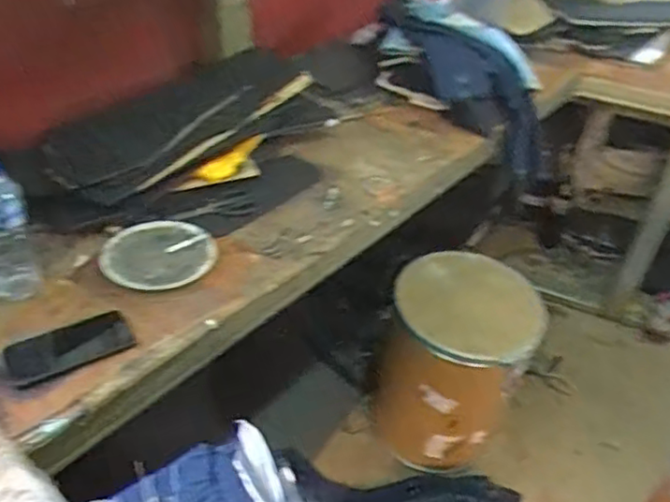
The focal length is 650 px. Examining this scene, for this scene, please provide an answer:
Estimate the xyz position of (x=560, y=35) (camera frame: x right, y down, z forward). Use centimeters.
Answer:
(67.9, -64.8, 194.5)

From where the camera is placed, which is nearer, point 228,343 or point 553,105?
point 228,343

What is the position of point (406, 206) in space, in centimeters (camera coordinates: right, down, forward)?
(14.5, -9.0, 131.2)

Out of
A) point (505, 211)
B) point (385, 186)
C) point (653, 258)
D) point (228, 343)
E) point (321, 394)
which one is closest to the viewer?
point (228, 343)

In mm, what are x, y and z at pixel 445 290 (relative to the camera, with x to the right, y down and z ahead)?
(261, 93, 1522)

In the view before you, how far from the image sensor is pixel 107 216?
1.067 m

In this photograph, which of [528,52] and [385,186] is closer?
[385,186]

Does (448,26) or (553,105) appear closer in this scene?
(448,26)

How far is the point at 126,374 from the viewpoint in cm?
86.2

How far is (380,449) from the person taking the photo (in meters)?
1.705

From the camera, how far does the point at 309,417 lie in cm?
183.8

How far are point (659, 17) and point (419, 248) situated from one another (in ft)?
3.550

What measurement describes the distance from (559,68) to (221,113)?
116.6 cm

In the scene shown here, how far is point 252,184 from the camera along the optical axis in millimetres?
1183

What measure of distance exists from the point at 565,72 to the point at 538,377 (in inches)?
36.42

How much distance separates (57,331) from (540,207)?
2124 mm

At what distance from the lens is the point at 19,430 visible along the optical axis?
793mm

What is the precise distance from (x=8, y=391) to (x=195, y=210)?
0.435m

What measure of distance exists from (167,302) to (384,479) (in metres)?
0.962

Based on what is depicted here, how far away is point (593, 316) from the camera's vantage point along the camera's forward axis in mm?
2274

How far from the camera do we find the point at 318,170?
1.228m

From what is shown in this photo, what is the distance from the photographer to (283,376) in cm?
188.4

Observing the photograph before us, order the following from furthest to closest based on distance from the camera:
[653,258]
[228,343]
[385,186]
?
1. [653,258]
2. [385,186]
3. [228,343]
